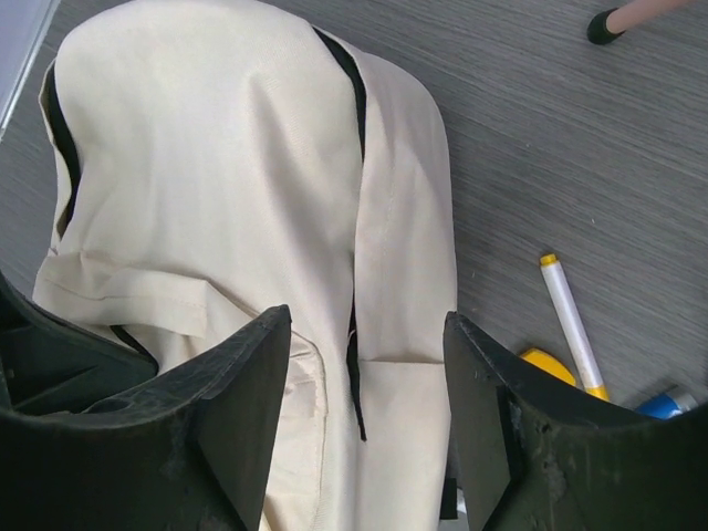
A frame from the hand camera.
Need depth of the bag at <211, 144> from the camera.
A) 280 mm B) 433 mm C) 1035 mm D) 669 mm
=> A)
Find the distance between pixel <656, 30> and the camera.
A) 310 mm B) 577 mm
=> A)
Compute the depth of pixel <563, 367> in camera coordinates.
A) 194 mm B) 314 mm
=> B)
